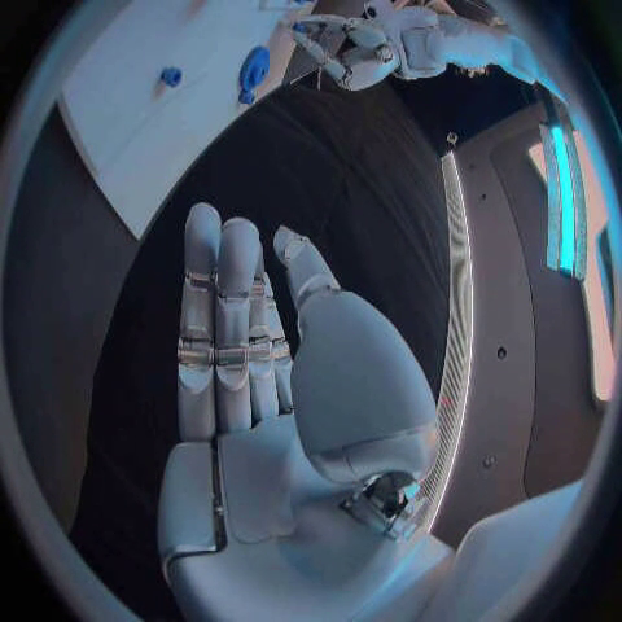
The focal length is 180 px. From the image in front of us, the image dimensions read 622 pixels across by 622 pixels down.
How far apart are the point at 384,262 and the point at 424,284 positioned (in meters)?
0.518

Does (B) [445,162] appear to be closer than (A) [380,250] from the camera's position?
No

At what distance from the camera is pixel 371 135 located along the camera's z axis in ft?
3.000

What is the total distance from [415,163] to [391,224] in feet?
2.977

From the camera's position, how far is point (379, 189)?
0.899 m

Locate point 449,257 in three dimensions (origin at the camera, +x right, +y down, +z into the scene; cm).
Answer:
(155.0, -46.1, 149.6)

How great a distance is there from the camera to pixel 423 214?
47.44 inches

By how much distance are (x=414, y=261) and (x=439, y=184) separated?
144.4 cm

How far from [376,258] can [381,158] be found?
632 millimetres

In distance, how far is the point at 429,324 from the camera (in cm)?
114.4

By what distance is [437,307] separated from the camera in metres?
1.241

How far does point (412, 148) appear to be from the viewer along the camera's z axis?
1260 millimetres

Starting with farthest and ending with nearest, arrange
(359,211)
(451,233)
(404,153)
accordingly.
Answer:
(451,233)
(404,153)
(359,211)

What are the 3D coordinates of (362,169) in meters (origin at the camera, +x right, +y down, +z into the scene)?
(0.311, -0.637, 0.832)

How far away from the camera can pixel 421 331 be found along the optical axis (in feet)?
3.516

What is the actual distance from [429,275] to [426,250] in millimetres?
164

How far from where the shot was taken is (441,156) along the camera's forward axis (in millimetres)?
1786

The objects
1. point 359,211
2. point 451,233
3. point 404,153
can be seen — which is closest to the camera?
point 359,211

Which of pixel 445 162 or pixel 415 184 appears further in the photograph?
pixel 445 162

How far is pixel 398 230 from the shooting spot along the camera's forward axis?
981 mm

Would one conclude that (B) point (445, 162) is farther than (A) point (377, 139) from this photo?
Yes

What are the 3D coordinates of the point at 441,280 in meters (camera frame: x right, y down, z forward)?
(1.239, -0.217, 1.319)

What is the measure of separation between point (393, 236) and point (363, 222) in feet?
0.889
